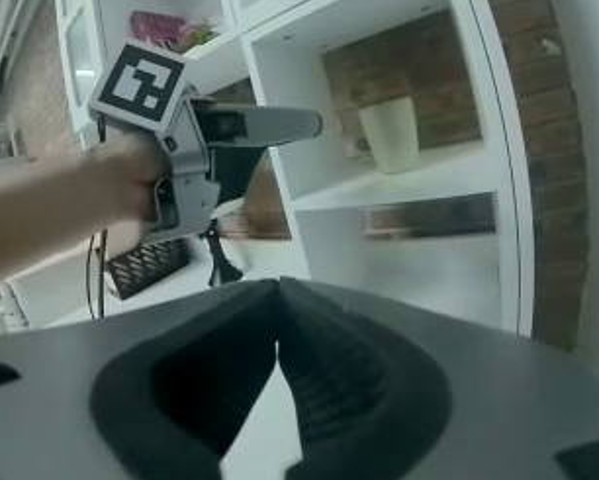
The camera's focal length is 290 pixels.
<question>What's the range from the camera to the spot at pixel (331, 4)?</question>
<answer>Approximately 0.26 m</answer>
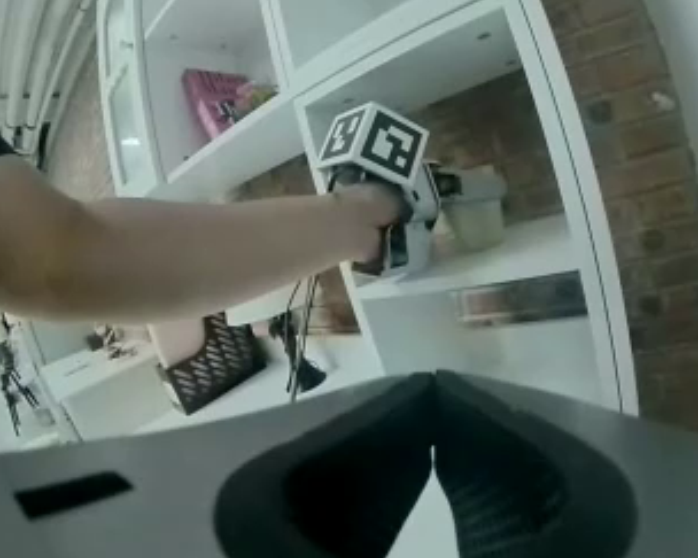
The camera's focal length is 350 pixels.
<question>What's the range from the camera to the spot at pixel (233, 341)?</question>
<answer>Approximately 0.96 m</answer>
